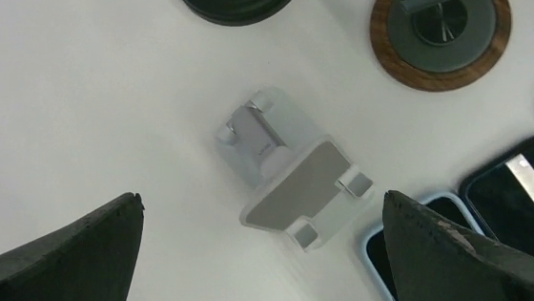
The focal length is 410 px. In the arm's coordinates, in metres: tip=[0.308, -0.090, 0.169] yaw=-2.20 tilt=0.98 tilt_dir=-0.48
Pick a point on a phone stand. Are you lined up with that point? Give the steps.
Phone stand: at (312, 196)
Where the gripper would land if lowered vertically: (294, 195)
Error right in the picture ≈ 0.006 m
Error up in the picture ≈ -0.002 m
Picture right, in the arm's axes = (cos(yaw), sin(yaw)) = (cos(-2.20), sin(-2.20)) = (-0.589, -0.808)
Picture up, in the arm's axes = (-sin(yaw), cos(yaw)) = (0.808, -0.589)
Move = error right × picture right + error up × picture up = 0.006 × (-0.589, -0.808) + (-0.002) × (0.808, -0.589) = (-0.005, -0.004) m
Target = tip + move = (0.308, -0.090) + (-0.005, -0.004) = (0.303, -0.094) m
Distance to move = √((-0.005)² + (-0.004)²) = 0.006 m
Lined up (within 0.02 m)? 0.006 < 0.02, so yes
